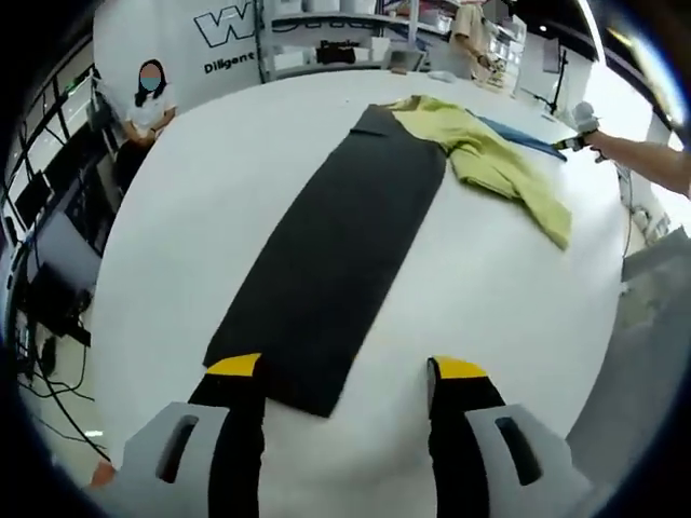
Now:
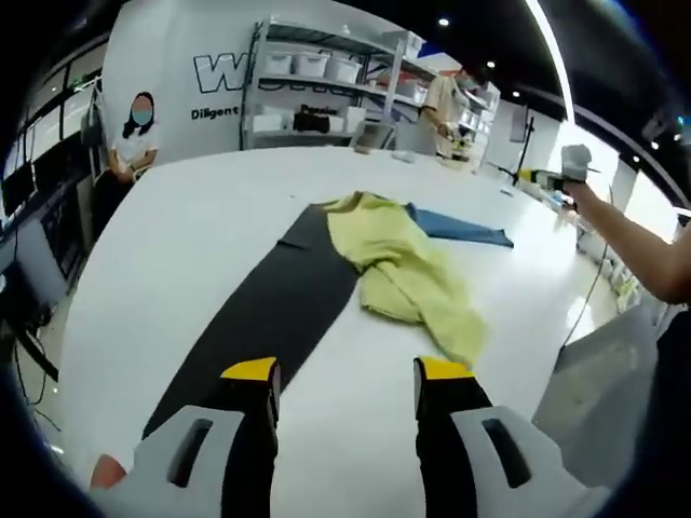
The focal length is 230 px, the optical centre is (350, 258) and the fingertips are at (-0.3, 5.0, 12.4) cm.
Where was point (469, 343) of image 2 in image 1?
[560, 224]
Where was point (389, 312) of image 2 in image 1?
[488, 184]
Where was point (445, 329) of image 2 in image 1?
[539, 207]
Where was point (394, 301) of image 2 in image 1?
[491, 175]
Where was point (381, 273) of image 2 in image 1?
[469, 153]
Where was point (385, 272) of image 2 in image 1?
[473, 152]
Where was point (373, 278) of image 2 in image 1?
[462, 157]
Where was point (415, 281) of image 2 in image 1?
[501, 164]
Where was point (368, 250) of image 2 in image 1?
[449, 135]
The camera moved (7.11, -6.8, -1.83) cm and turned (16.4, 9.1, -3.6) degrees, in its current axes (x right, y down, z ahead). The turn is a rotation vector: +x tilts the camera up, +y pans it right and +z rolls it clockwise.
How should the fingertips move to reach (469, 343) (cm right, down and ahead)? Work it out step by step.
Match in image 1: (560, 224)
Lens distortion: too large to triangulate
Depth ≈ 24.2 cm
Right of the camera ≈ 14.6 cm
Down from the camera ≈ 10.4 cm
Offset = (right, down, depth) − fingertips = (14.6, 10.4, 24.2) − (-0.3, 5.0, 12.4) = (14.9, 5.4, 11.8) cm
Would closing now pinch that exact spot? no
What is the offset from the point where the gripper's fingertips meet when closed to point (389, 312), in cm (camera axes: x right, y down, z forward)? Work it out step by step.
Match in image 1: (488, 184)
Lens distortion: too large to triangulate
Depth ≈ 25.9 cm
Right of the camera ≈ 4.5 cm
Down from the camera ≈ 6.2 cm
Offset = (right, down, depth) − fingertips = (4.5, 6.2, 25.9) − (-0.3, 5.0, 12.4) = (4.8, 1.2, 13.5) cm
Would closing now pinch that exact spot? no
